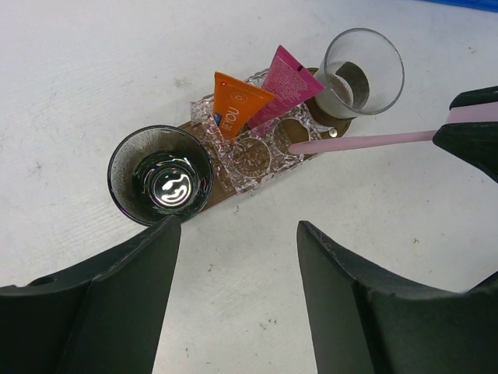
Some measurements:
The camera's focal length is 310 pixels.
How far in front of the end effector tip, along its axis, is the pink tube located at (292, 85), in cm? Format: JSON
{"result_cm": 14.0}

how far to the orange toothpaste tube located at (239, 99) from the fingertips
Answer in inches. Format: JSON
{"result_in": 4.9}

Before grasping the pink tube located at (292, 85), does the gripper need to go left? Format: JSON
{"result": false}

